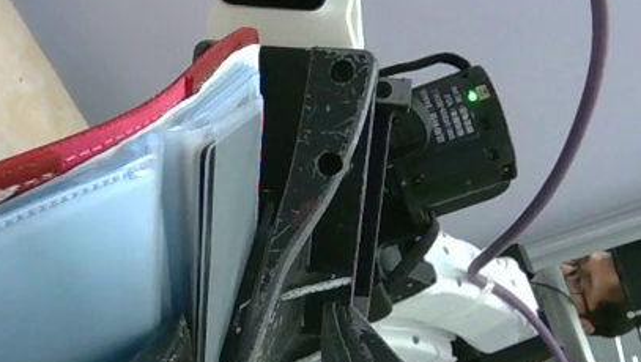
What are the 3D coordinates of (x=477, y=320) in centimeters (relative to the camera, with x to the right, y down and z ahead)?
(11.1, 10.0, 48.6)

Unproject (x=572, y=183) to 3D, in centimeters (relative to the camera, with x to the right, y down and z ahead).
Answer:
(27.3, 0.4, 76.9)

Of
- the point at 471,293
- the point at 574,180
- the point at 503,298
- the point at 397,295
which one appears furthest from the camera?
the point at 574,180

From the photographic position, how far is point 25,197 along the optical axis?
104mm

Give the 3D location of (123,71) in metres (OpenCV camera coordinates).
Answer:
(-0.203, -0.112, 0.695)

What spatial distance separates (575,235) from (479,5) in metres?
0.30

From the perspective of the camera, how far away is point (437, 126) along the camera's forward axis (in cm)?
31.1

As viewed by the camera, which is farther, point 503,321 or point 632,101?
point 632,101

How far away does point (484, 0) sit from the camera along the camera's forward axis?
0.67 m

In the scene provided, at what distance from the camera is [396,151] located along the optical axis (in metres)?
0.31

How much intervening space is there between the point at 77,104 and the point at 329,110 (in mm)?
555

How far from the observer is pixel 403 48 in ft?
2.26

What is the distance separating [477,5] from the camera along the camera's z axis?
2.188 ft

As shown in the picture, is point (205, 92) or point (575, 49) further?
point (575, 49)

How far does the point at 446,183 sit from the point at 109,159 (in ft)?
0.72

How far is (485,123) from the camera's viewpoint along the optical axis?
0.31m

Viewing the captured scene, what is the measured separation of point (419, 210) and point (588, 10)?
0.43m

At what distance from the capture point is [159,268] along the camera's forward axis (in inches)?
5.08

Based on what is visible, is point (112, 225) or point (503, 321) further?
point (503, 321)

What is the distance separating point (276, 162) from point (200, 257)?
9.2 cm

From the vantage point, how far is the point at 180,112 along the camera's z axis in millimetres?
134

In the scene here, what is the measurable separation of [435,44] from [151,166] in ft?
1.96

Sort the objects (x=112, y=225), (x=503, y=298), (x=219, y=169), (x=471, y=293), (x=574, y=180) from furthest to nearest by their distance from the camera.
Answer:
(x=574, y=180) → (x=503, y=298) → (x=471, y=293) → (x=219, y=169) → (x=112, y=225)
